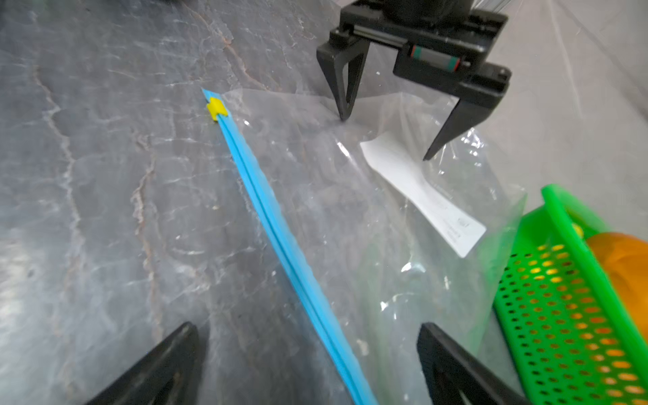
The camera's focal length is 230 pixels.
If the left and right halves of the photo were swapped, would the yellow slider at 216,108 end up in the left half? No
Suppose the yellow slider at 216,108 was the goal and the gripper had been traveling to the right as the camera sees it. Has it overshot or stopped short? Overshot
